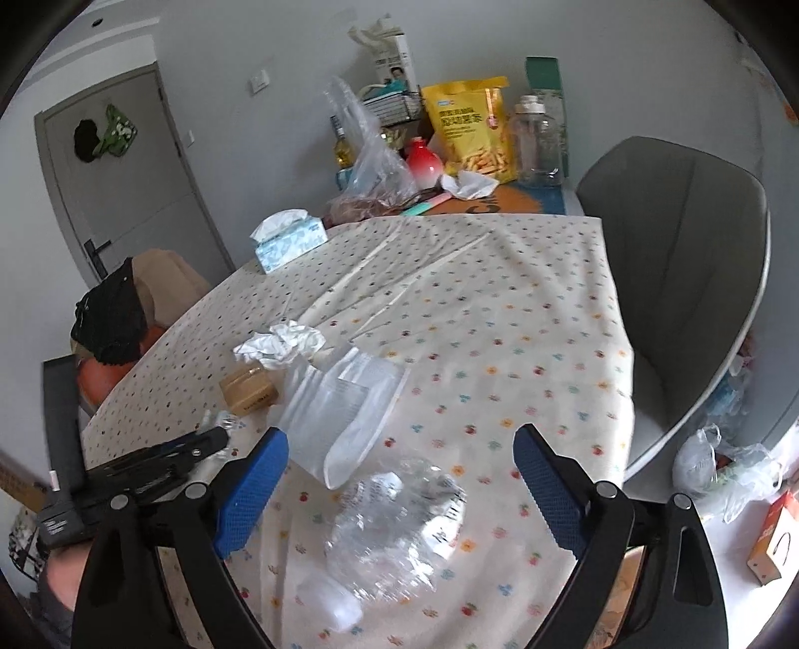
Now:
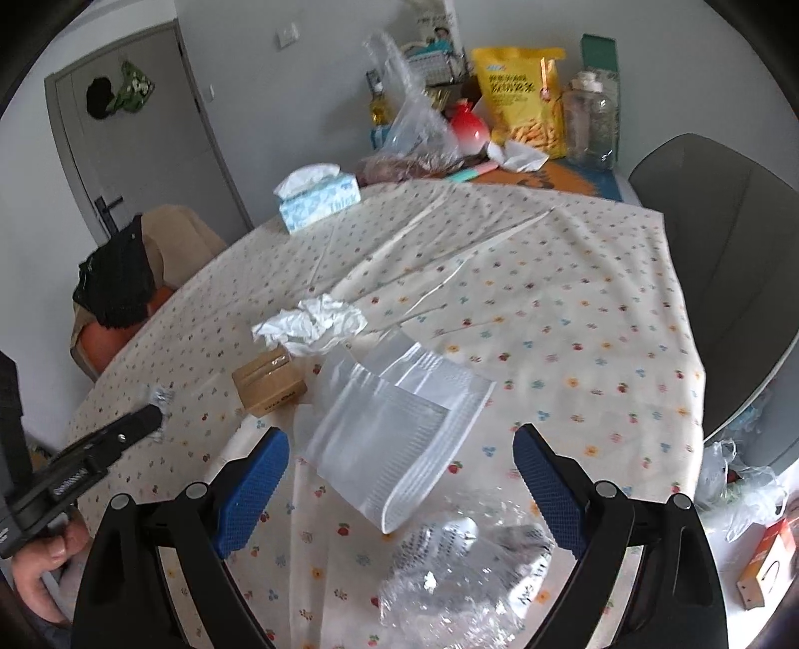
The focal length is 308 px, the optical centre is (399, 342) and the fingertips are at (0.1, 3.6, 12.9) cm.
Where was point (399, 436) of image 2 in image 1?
[337, 412]
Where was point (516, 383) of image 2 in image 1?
[442, 376]
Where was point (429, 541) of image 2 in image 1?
[362, 492]
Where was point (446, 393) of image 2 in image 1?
[374, 380]
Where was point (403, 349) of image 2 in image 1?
[344, 353]
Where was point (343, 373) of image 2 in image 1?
[300, 374]
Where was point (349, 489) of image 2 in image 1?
[303, 458]
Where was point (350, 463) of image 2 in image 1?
[304, 439]
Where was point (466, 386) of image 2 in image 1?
[387, 373]
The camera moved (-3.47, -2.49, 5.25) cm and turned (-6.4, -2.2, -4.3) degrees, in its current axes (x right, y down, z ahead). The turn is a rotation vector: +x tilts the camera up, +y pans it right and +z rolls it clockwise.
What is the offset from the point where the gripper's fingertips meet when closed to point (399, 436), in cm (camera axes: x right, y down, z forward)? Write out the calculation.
Match in image 1: (337, 412)
Lens distortion: small
With the camera's turn undone = (337, 412) rotated by (6.4, 2.2, 4.3) degrees = (347, 372)
Disparity in y = 372 - 436 = -64 px
Pixels from centre = 372 - 342 = 30 px
Depth = (focal length * move down - pixels from centre * move ahead) / disparity = (308 * (-2.49) - 30 * 5.25) / (-64) = (-766.92 - 157.5) / (-64) = -924.42 / (-64) = 14.4 cm
Right of the camera ~ 0.0 cm
Down from the camera ~ 4.6 cm
From the fingertips = (right, down, depth) - fingertips = (0.0, 4.6, 14.4) - (0.1, 3.6, 12.9) = (-0.1, 1.0, 1.5) cm
Is that point where the fingertips would close? maybe
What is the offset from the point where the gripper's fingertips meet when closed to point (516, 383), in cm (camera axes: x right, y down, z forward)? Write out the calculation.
Match in image 1: (442, 376)
Lens distortion: too large to triangulate
Estimated depth ~ 19.2 cm
Right of the camera ~ 7.7 cm
Down from the camera ~ 2.7 cm
From the fingertips = (right, down, depth) - fingertips = (7.7, 2.7, 19.2) - (0.1, 3.6, 12.9) = (7.6, -0.9, 6.3) cm
Is that point where the fingertips would close? no
